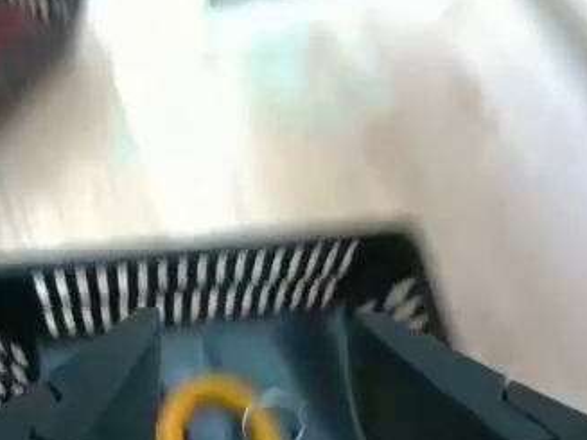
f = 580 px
The camera is separated from the point at column 268, row 394 by 22.6 cm.
Comparing the point at column 512, row 421 and the point at column 245, row 286, the more distant object is the point at column 245, row 286.
Between the point at column 38, row 363 and the point at column 492, row 162, the lens is nearest to the point at column 38, row 363.
The point at column 78, row 246 is at a depth of 23.2 cm.
The z-distance from the camera to the point at column 381, row 257 is 21.8 cm.
The Euclidean distance from the point at column 492, row 162 to the point at column 245, row 286 measures 15.9 cm.
